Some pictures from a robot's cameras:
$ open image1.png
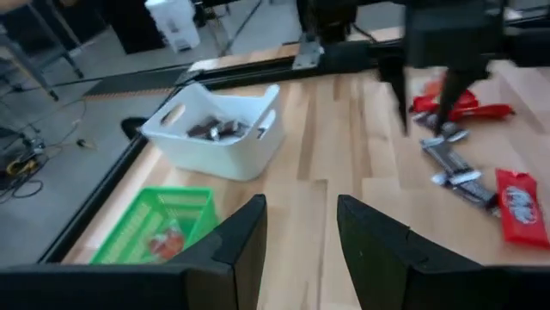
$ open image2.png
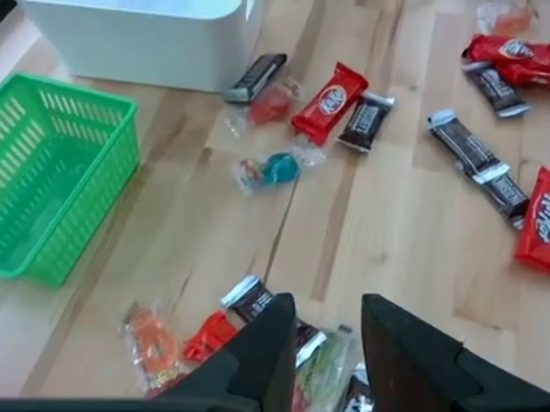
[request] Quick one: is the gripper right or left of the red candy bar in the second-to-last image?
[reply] left
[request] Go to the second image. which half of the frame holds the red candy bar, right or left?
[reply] right
